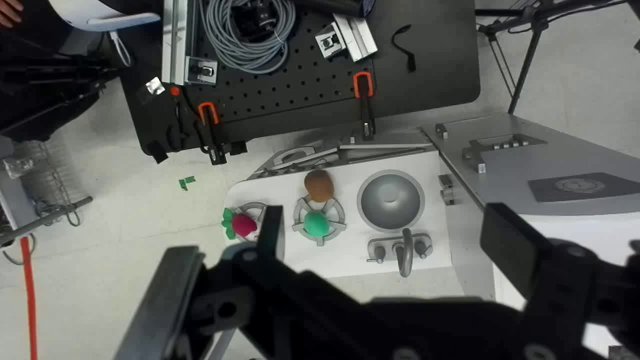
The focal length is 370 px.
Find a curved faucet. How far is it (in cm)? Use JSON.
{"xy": [403, 253], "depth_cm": 85.9}
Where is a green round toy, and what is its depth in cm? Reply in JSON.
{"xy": [316, 223], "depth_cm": 85.8}
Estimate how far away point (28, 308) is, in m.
1.87
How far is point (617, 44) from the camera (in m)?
1.10
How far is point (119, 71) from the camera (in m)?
0.67
